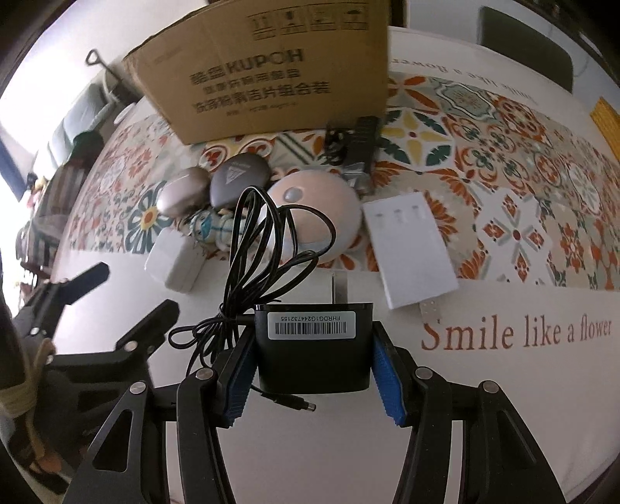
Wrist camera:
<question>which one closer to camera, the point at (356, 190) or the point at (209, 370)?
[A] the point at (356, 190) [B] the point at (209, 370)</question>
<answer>[B] the point at (209, 370)</answer>
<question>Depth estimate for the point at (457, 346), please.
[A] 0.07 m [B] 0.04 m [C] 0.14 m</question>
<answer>[C] 0.14 m</answer>
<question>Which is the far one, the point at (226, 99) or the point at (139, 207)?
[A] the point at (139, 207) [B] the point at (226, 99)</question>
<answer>[A] the point at (139, 207)</answer>
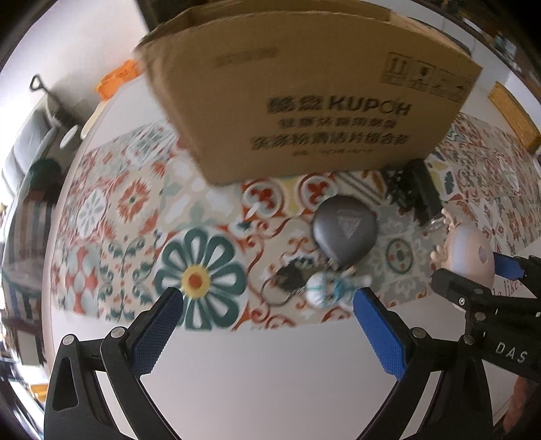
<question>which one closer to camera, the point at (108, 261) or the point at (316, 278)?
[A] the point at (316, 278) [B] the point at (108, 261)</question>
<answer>[A] the point at (316, 278)</answer>
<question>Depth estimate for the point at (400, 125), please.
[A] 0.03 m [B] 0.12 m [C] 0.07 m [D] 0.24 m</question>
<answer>[B] 0.12 m</answer>
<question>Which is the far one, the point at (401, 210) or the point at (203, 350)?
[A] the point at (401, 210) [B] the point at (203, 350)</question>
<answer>[A] the point at (401, 210)</answer>
